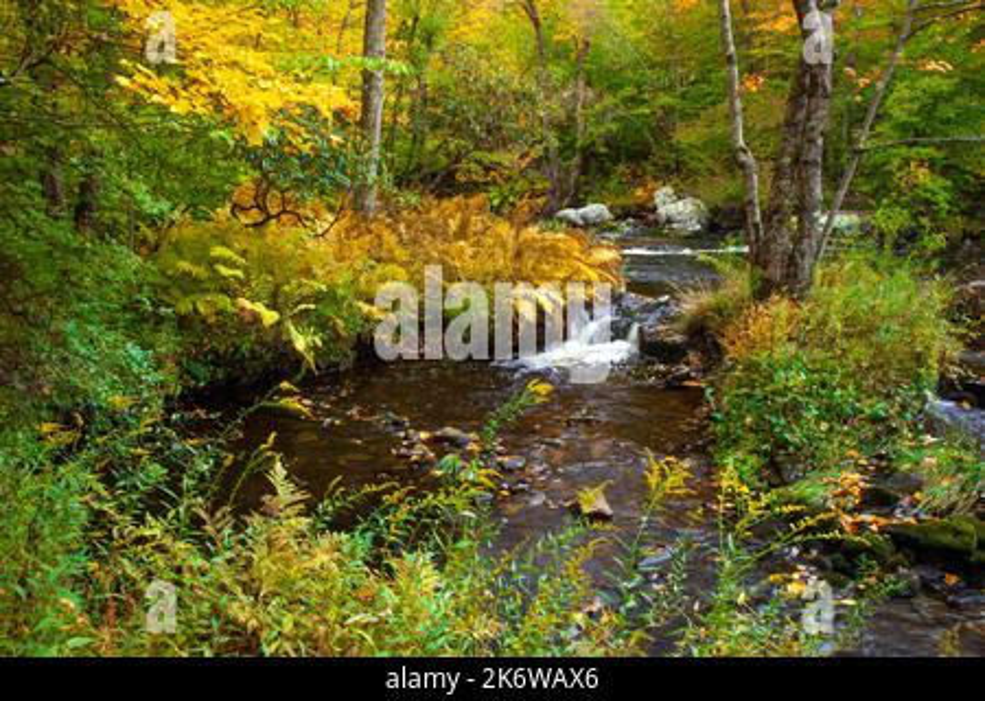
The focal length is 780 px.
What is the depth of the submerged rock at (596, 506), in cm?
574.0
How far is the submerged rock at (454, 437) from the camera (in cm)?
725.4
